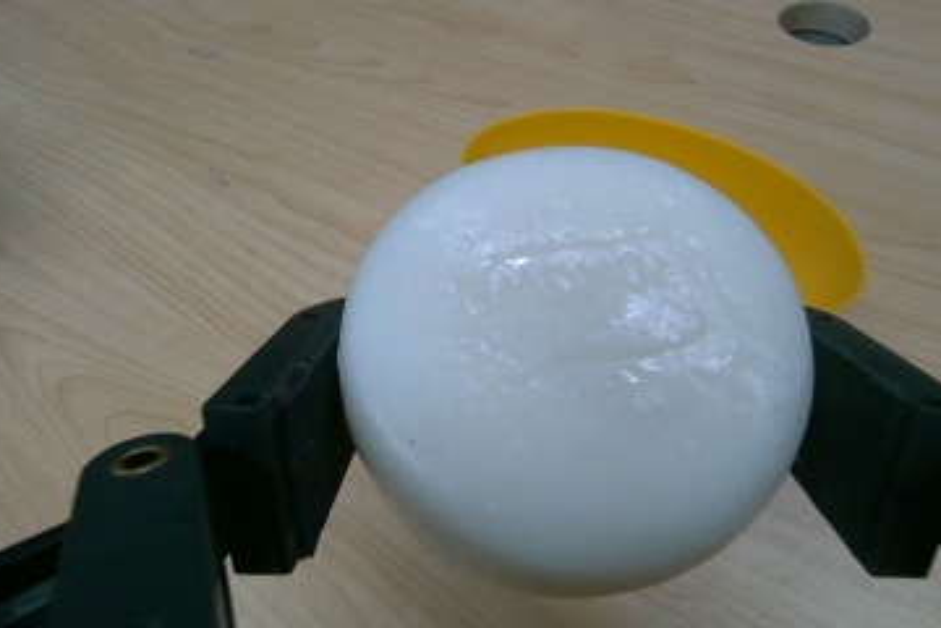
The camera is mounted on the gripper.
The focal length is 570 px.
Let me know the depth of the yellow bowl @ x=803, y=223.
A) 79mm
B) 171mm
B)
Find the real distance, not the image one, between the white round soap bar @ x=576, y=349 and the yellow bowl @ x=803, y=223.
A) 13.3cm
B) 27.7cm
A)
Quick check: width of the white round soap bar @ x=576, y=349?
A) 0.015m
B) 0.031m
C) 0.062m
C)
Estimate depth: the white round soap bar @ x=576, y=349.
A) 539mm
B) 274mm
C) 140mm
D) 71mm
D)
